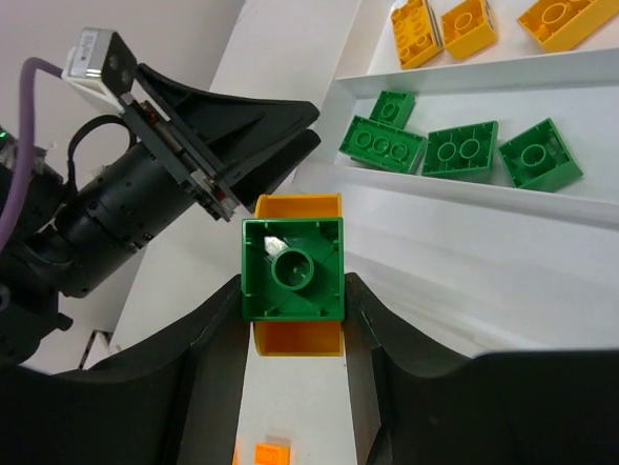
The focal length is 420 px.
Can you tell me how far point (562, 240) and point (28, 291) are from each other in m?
0.32

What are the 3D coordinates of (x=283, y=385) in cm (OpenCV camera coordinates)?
(-2.2, 13.0, 35.4)

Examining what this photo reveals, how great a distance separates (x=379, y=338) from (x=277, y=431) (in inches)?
11.73

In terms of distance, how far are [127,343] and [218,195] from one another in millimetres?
448

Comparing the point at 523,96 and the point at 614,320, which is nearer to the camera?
the point at 614,320

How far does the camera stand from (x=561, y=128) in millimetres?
239

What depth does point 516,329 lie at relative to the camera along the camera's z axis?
9.00 inches

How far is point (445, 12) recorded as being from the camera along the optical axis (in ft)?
1.09

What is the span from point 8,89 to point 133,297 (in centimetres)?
33.8

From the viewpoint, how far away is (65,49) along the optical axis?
0.59 meters

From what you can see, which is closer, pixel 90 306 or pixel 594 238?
pixel 594 238

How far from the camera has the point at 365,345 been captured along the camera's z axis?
85 mm

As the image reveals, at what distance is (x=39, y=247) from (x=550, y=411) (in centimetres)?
28.8

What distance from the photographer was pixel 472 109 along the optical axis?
0.29 m

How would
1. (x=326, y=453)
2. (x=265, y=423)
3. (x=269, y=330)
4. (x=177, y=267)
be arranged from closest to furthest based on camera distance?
(x=269, y=330), (x=326, y=453), (x=265, y=423), (x=177, y=267)

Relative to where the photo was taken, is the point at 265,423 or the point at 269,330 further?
the point at 265,423

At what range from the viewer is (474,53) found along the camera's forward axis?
298mm

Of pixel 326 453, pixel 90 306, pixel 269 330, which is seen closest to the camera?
pixel 269 330

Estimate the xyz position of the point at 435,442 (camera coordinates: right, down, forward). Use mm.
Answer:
(15, 25, 49)

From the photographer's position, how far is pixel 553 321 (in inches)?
8.50

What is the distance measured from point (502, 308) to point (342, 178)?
0.18 meters

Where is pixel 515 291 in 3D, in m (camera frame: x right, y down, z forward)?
(0.117, 0.034, 0.234)

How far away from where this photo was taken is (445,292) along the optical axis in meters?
0.27
